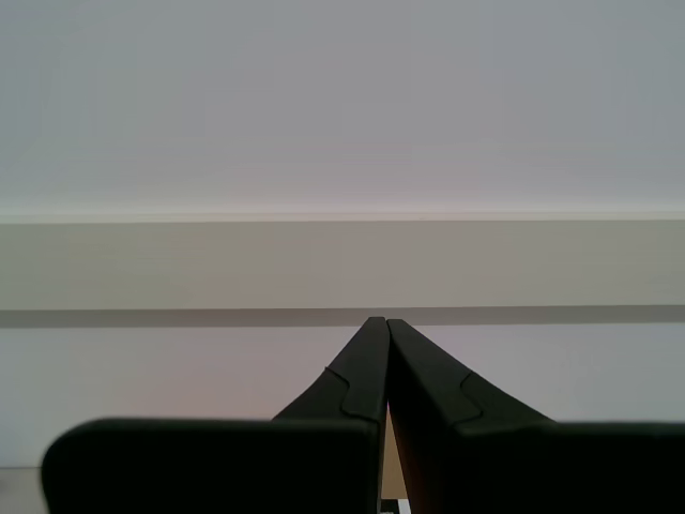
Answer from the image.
Query: What distance is the spot at (634, 31) from the camera at? In cm, please. Reply in plain English.
Result: I'd estimate 38.8 cm.
Query: Please estimate how far the spot at (549, 131) lies from the spot at (111, 257). In cm, please. Reply in plain English.
Result: 47.5 cm
Query: So is the spot at (111, 257) further from the camera than 80 cm, would you say? Answer yes or no.
Result: No.
Query: I'm wondering how far the spot at (634, 31) is from the spot at (512, 177). In cm, please. Reply in plain English.
Result: Estimated: 16.8 cm.
Query: Need depth of the spot at (106, 39) from the camera. In cm, please. Reply in plain English.
Result: The depth is 39.3 cm.
